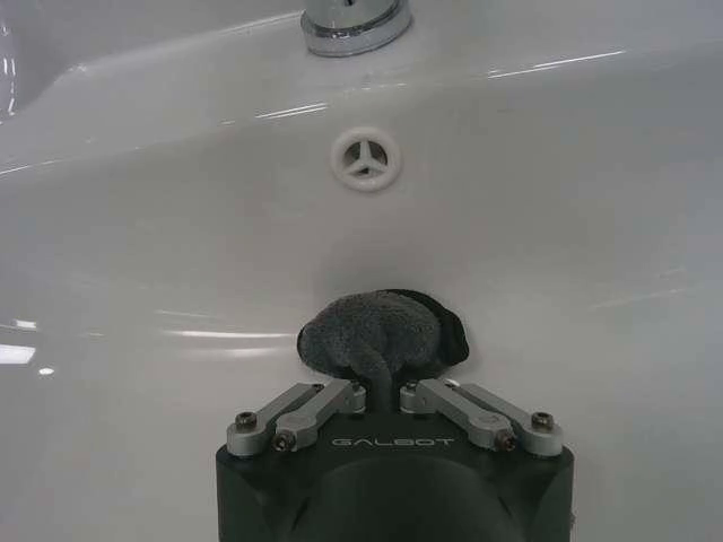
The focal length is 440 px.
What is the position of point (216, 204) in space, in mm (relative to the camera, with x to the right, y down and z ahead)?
(-66, -33, 210)

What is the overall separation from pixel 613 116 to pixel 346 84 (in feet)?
0.35

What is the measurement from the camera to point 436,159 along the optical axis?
183 millimetres

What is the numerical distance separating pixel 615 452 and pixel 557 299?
64 millimetres

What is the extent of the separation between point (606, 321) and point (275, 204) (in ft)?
0.51

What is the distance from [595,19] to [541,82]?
0.03 m

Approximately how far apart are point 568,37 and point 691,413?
0.495 ft

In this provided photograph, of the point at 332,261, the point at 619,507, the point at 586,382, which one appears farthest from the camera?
the point at 332,261

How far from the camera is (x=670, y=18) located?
0.15 meters

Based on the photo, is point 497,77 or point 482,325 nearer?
point 497,77

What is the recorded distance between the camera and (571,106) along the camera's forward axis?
0.551ft

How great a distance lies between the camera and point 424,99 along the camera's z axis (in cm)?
17.4

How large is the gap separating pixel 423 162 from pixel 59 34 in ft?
0.68

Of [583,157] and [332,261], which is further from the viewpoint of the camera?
[332,261]

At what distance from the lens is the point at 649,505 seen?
15.8cm

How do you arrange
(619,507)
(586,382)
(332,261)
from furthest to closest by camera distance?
1. (332,261)
2. (586,382)
3. (619,507)

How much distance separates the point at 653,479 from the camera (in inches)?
6.36

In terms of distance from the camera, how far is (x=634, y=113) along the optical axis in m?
0.17

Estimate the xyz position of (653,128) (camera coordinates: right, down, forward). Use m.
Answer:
(0.113, -0.056, 0.166)

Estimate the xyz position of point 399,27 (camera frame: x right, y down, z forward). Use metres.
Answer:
(0.018, -0.102, 0.181)

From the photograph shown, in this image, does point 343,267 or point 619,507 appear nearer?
point 619,507

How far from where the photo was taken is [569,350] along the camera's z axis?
187 mm

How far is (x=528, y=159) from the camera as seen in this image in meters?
0.18
